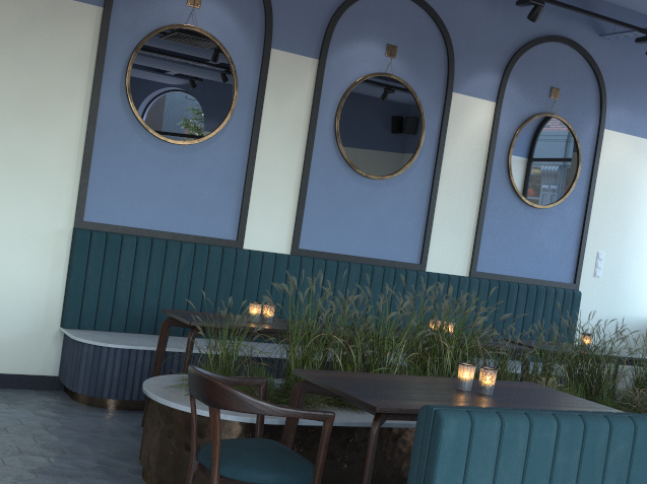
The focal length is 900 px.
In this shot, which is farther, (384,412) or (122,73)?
(122,73)

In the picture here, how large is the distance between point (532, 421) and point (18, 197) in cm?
434

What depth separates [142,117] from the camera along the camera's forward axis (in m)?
6.35

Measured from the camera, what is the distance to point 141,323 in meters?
6.42

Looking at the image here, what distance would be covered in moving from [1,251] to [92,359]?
3.18ft

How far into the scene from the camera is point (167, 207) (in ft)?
21.4

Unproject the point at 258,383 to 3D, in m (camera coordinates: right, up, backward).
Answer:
(-0.28, -0.62, -3.90)

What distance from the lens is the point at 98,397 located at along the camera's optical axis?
583 centimetres

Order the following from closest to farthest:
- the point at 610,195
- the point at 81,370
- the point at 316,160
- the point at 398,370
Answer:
the point at 398,370 < the point at 81,370 < the point at 316,160 < the point at 610,195

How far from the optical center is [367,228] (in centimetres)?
738

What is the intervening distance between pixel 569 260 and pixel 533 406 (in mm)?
4724

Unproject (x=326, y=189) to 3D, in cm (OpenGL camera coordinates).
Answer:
(2, 42, -716)

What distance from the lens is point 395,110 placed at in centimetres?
740

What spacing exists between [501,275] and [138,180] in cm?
344

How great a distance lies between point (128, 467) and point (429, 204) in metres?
3.84

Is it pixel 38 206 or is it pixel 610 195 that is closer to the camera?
pixel 38 206

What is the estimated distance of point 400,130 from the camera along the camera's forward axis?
7.44 m

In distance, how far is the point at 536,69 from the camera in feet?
26.6

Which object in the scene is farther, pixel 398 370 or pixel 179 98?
pixel 179 98

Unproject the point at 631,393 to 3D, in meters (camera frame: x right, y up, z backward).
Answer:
(1.96, -0.97, -5.84)

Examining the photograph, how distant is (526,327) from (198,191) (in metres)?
3.38

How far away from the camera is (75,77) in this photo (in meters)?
6.11

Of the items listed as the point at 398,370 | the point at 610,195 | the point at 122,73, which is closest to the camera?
the point at 398,370
